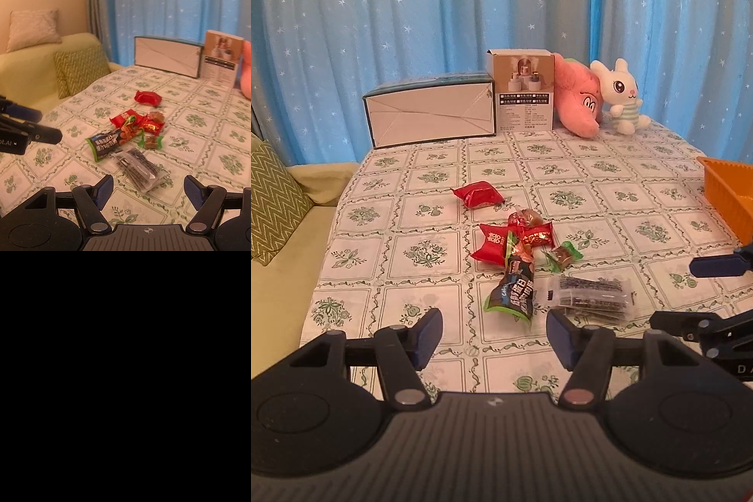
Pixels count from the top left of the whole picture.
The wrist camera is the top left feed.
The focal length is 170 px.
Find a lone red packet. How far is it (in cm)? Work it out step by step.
Location: (148, 97)
Edges: (135, 95), (161, 100)
Size in pixels = √((161 - 135)² + (100 - 95)²) = 26 px
Actual size ≈ 6.7 cm
Distance from the camera = focal length × actual size / size in pixels = 170 × 6.7 / 26 = 43.8 cm
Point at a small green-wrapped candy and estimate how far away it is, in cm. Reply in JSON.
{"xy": [151, 142], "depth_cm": 29.8}
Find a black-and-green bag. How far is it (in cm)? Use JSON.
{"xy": [106, 143], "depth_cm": 28.4}
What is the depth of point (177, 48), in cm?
54.3
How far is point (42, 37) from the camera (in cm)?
91.7
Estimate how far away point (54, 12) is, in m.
0.98
